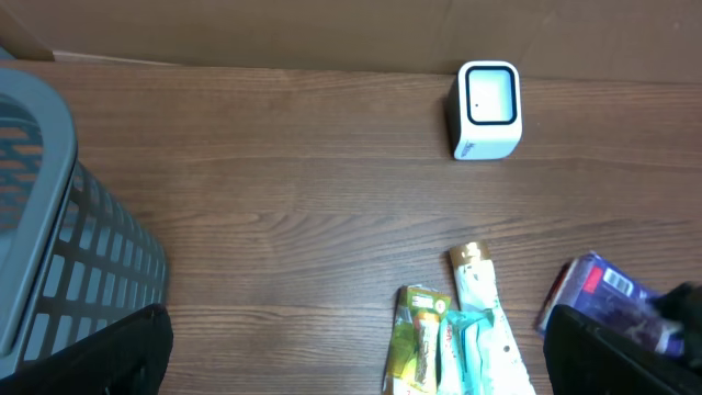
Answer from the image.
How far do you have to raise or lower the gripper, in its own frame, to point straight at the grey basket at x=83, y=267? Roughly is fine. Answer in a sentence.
Move 0.09 metres down.
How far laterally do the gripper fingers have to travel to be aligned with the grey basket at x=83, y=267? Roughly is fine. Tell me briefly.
From here, 0.20 metres to the left.
